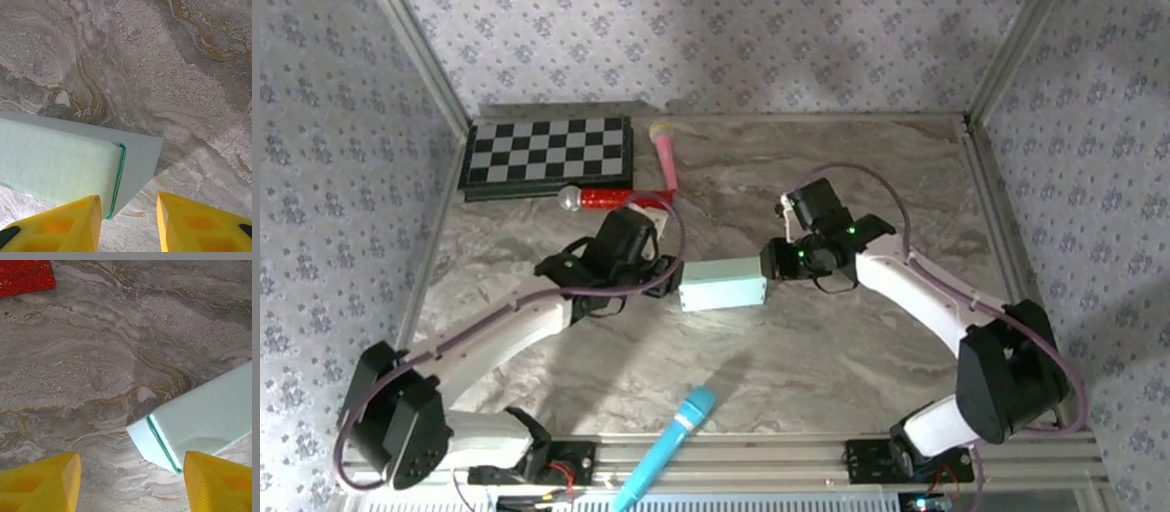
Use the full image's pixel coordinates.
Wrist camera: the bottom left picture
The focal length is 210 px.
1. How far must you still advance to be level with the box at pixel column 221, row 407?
4.7 cm ahead.
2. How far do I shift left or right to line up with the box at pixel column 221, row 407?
Probably 5.8 cm to the right.
